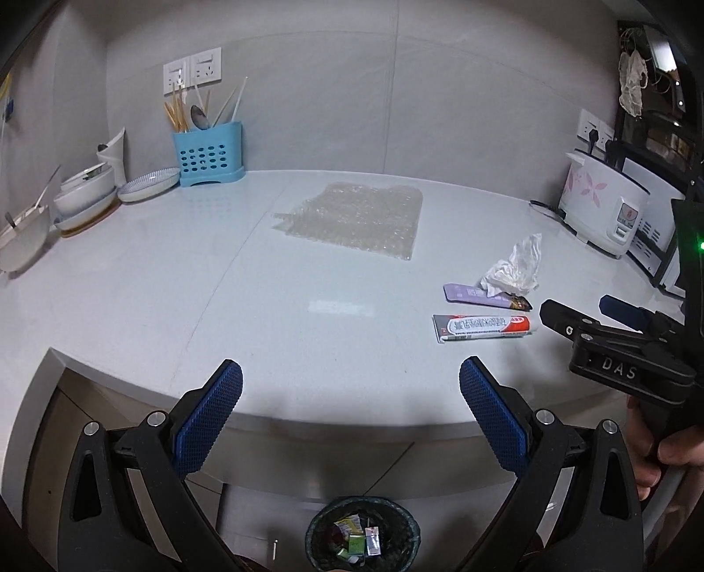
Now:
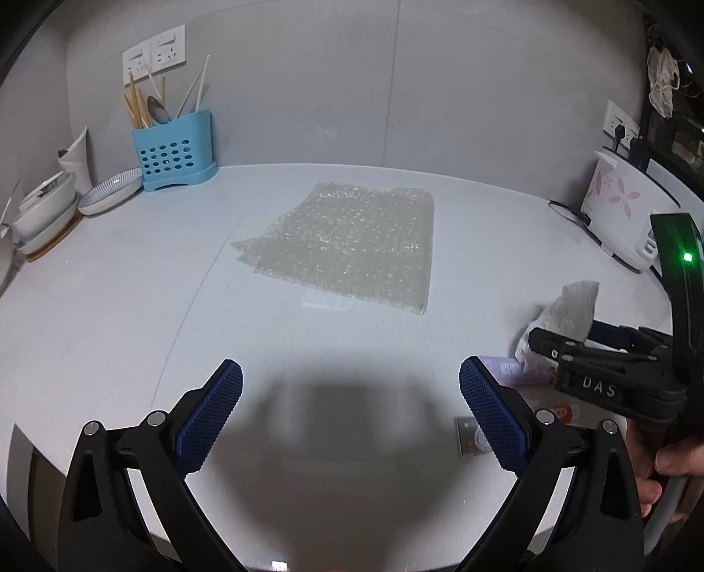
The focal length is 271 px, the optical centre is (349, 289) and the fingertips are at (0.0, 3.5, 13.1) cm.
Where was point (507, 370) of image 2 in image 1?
[473, 294]
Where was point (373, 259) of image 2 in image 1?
[373, 229]
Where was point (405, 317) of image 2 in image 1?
[396, 262]
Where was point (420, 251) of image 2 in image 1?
[409, 225]
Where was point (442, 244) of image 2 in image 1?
[427, 222]
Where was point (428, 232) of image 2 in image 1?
[417, 214]
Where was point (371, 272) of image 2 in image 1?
[371, 236]
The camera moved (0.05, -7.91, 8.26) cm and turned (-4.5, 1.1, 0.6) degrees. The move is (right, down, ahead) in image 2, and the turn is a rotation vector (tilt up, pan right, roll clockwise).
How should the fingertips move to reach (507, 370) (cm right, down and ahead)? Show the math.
Match in image 1: (473, 294)
Lens distortion: too large to triangulate
Estimated depth ≈ 17.5 cm
Right of the camera ≈ 12.0 cm
Down from the camera ≈ 6.2 cm
Offset = (right, down, depth) − fingertips = (12.0, 6.2, 17.5) − (0.0, 3.5, 13.1) = (12.0, 2.7, 4.4) cm
If I closed now, would that point be between the fingertips? no
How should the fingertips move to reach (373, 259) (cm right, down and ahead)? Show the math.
Match in image 1: (373, 229)
Lens distortion: small
With the camera's turn undone = (373, 229) rotated by (4.5, -1.1, -0.6) degrees = (367, 206)
Shift in y = 206 − 259 = -53 px
Pixels from centre = 206 − 289 = -83 px
Depth = (focal length × move down − pixels from centre × move ahead) ÷ shift = (271 × (-7.91) − (-83) × 8.26) ÷ (-53) = (-2143.61 − (-685.58)) ÷ (-53) = -1458.03 ÷ (-53) = 27.5 cm
Right of the camera = (x − centre x) × depth ÷ focal length = (373 − 349) × 27.5 ÷ 271 = 2.4 cm
Down from the camera = (y − centre y) × depth ÷ focal length = (259 − 289) × 27.5 ÷ 271 = -3.0 cm
Offset = (right, down, depth) − fingertips = (2.4, -3.0, 27.5) − (0.0, 3.5, 13.1) = (2.4, -6.5, 14.4) cm
If I closed now, would that point be between the fingertips? no
